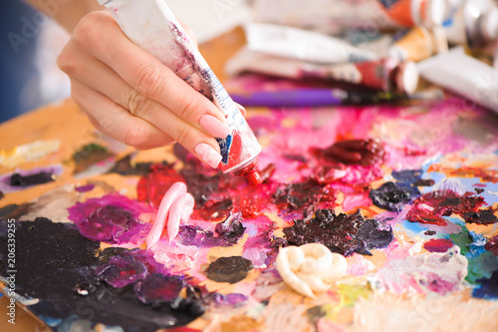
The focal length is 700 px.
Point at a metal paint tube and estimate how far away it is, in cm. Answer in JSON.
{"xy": [342, 73], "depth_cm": 44.1}
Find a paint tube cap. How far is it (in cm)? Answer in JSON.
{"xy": [406, 77], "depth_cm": 42.0}
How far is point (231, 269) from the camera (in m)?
0.300
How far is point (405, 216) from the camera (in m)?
0.319
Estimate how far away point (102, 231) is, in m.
0.327
